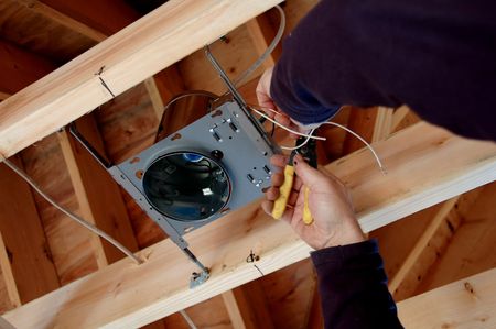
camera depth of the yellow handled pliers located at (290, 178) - 128.7 centimeters
